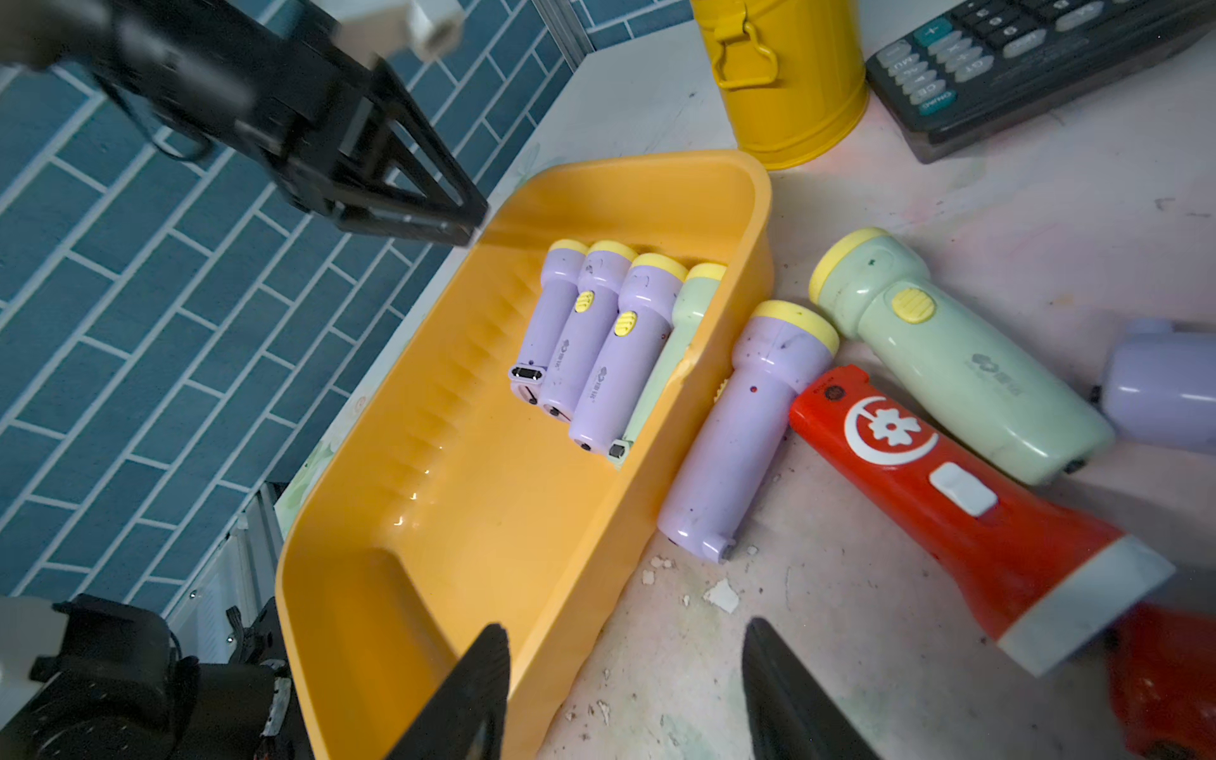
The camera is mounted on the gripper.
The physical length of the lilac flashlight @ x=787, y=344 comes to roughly 0.12 m.
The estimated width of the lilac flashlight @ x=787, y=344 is 0.03 m.
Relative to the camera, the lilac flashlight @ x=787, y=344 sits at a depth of 0.20 m.
